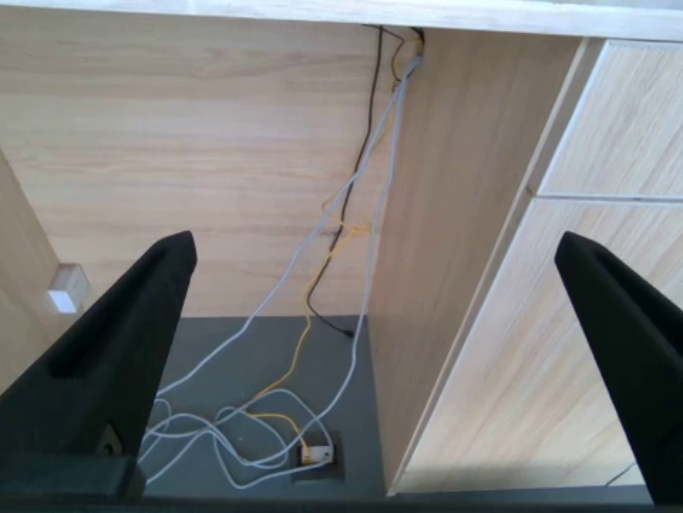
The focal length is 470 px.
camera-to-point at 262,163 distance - 946 mm
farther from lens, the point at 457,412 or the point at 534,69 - The point at 457,412
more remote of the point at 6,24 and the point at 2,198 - The point at 2,198
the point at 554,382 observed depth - 648 mm
